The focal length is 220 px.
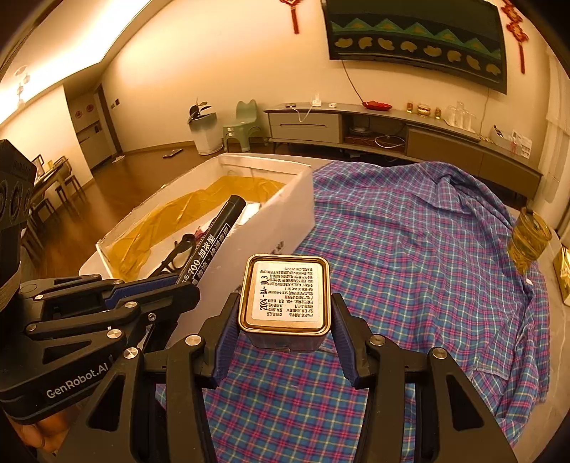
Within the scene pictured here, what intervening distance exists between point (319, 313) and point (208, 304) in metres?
0.155

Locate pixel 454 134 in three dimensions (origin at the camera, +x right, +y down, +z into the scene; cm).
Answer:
(108.8, -69.5, 96.8)

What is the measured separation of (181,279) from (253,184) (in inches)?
12.24

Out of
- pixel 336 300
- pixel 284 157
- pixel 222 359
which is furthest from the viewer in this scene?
pixel 284 157

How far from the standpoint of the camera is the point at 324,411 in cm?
17.6

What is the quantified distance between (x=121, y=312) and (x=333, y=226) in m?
0.358

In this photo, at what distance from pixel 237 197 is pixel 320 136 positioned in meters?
1.581

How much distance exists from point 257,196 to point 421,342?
379 millimetres

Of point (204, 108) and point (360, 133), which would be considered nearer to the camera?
point (360, 133)

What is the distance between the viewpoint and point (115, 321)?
0.072m

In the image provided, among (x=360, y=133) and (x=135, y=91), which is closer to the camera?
(x=360, y=133)

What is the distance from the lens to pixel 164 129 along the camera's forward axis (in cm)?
268.2

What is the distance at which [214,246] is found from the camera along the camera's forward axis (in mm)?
142

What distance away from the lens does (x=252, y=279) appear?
0.115 meters

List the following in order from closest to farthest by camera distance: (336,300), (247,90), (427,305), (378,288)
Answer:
(336,300) < (427,305) < (378,288) < (247,90)

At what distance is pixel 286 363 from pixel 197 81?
2.799 m

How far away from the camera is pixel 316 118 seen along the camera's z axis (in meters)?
1.410

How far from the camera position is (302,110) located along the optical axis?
1412mm

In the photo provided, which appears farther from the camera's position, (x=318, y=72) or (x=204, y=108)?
(x=204, y=108)

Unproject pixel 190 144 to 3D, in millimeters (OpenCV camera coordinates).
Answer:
(-1350, -1383, 2698)

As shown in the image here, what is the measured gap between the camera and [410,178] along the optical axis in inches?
18.61

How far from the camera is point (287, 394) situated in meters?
0.196

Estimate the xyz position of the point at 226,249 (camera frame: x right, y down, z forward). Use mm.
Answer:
(-60, 8, 214)
